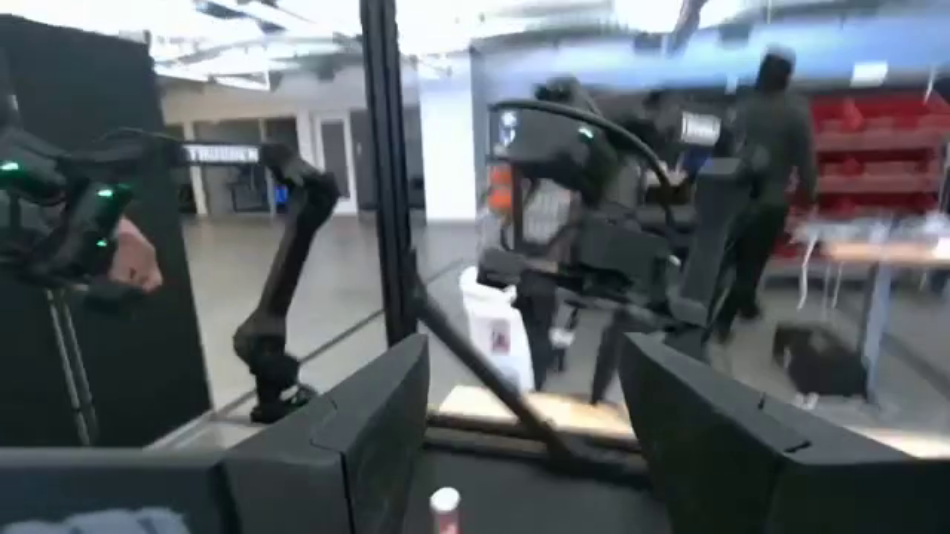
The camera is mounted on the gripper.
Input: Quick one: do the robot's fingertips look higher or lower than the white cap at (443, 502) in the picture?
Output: Higher.
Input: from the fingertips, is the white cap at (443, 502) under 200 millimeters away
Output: Nope.
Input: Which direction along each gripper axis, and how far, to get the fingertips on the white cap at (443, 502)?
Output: Left 47 millimeters, then down 343 millimeters, then forward 283 millimeters.
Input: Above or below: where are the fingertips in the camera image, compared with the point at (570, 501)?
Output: Above.
